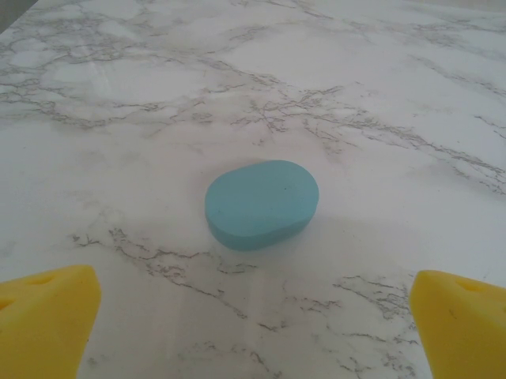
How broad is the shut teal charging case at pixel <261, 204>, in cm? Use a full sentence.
To fit around the shut teal charging case at pixel <261, 204>, the fingers should spread 6.0 cm.

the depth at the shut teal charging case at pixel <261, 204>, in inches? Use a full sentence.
Seen from the camera, the shut teal charging case at pixel <261, 204> lies at a depth of 6.1 in.

